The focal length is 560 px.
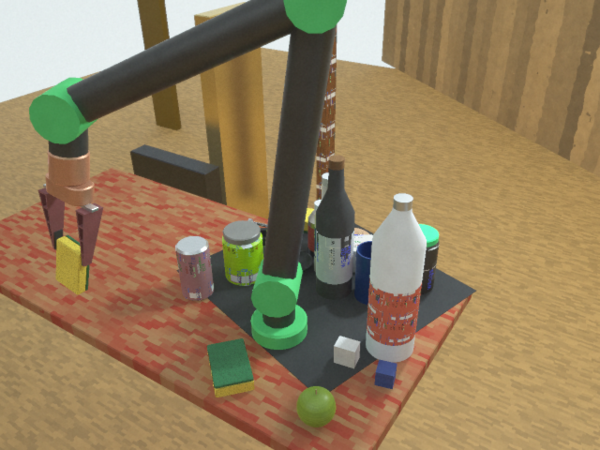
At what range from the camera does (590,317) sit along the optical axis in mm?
2479

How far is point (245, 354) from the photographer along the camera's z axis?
988 millimetres

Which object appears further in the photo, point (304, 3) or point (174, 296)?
point (174, 296)

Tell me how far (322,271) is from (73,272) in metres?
0.472

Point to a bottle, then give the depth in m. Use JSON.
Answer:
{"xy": [395, 283], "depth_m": 0.914}

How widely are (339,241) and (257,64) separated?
1.881 metres

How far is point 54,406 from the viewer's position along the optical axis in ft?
6.884

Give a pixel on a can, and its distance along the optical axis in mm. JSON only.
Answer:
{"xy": [194, 268], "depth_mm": 1112}

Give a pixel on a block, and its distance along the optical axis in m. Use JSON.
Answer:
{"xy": [346, 352], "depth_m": 0.981}

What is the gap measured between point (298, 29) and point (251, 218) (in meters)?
0.706

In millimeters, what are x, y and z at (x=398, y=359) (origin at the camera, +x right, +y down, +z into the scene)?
(176, 240, 1003)

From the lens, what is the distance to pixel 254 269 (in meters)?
1.181

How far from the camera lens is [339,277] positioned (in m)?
1.129

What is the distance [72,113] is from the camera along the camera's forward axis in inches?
33.84

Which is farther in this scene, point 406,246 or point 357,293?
point 357,293

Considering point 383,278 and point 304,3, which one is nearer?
point 304,3

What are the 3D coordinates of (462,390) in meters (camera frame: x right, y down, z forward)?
(0.618, 0.629, 2.136)

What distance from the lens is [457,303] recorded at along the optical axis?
1.142 meters

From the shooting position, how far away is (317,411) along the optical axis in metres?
0.858

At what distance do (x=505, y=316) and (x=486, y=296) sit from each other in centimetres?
14.7
